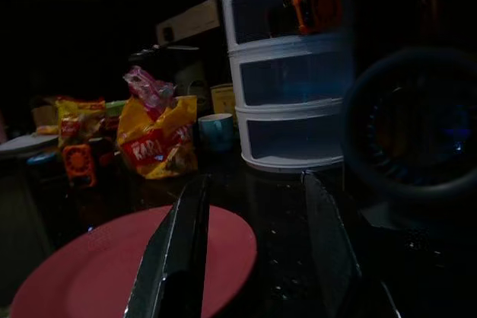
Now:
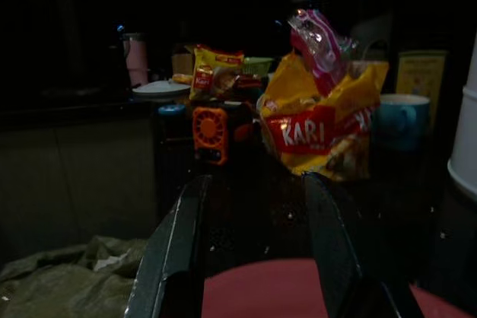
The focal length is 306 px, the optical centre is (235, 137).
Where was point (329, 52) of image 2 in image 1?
[153, 94]
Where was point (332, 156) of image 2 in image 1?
[168, 160]
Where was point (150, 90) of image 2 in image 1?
[12, 146]
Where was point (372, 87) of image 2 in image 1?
[185, 112]
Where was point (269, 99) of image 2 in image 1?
[122, 132]
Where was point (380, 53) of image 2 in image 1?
[200, 88]
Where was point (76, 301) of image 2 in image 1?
out of view
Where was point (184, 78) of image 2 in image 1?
[50, 129]
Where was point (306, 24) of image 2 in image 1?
[135, 78]
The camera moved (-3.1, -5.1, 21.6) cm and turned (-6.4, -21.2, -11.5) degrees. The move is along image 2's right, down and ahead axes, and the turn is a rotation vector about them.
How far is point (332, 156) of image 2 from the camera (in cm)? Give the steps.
Match in image 1: (168, 160)
Lens distortion: small
Corrected for the turn = (168, 160) rotated by (6.4, 21.2, 11.5) degrees = (282, 123)
Parallax in x = 282 − 332 = -50 px
Pixels from centre = 282 − 235 = 47 px
Depth = (focal length × move right − pixels from centre × move ahead) ÷ parallax = (306 × (-3.1) − 47 × 21.6) ÷ (-50) = (-948.6 − 1015.2) ÷ (-50) = -1963.8 ÷ (-50) = 39.3 cm
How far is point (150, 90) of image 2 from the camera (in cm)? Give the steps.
Match in image 1: (12, 146)
Lens distortion: small
Corrected for the turn = (12, 146) rotated by (6.4, 21.2, 11.5) degrees = (157, 85)
Parallax in x = 157 − 150 = 7 px, too small to triangulate
Depth ≈ 111.3 cm
